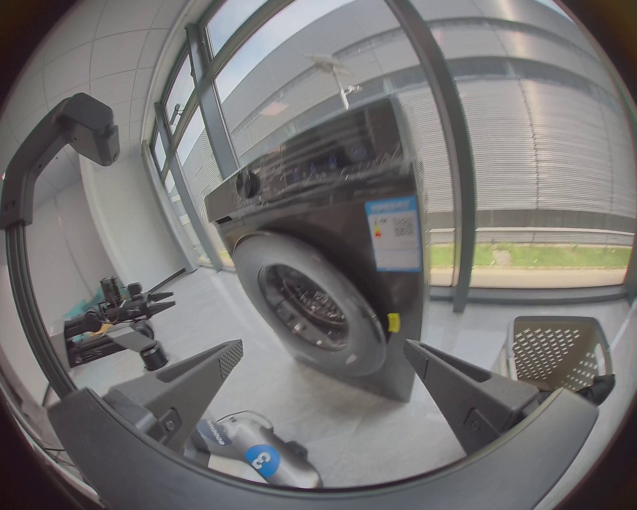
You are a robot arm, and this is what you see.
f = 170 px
Going straight from the spot at pixel x=431, y=338 to the machine near x=319, y=266 covers 29.7 in.
Of the machine near x=319, y=266 and the spot at pixel x=329, y=127, the one with the larger depth is the machine near x=319, y=266.
In this image, the depth of the spot at pixel x=194, y=179 is roughly 65.8 in.
The photo places the spot at pixel x=454, y=281 at a depth of 28.5 in.
A string stretched from the spot at pixel x=454, y=281 to the spot at pixel x=360, y=353 would measure 27.8 in.
Between the spot at pixel x=431, y=338 and the spot at pixel x=416, y=200, the one lying at greater depth is the spot at pixel x=431, y=338.
The direct distance between the spot at pixel x=416, y=200 and the spot at pixel x=329, y=127 works out to 5.8 in.
The estimated depth of the spot at pixel x=360, y=353 from the camera is 13.4 in.
